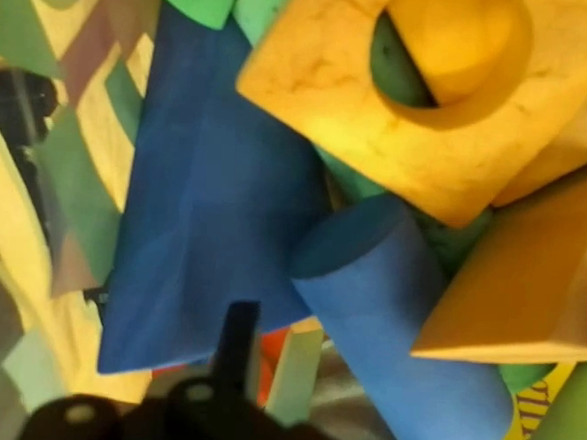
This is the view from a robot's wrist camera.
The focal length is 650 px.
- More than 36 cm between the camera and the orange wedge block near (551, 274)? (Y/N)
- N
- What is the distance between point (162, 260) and the orange wedge block near (551, 274), measured point to point? Answer in a sentence.
- The actual distance between point (162, 260) and the orange wedge block near (551, 274) is close to 10.0 cm.
- Checking: how far is the blue wedge near (206, 195) from the blue cylinder near (409, 336)? Answer in a sentence.
- From the blue wedge near (206, 195) to the blue cylinder near (409, 336) it is 6.7 cm.
- Q: distance between point (64, 141) and point (586, 256)? Answer in a sentence.
- Between point (64, 141) and point (586, 256), the distance is 13.2 cm.
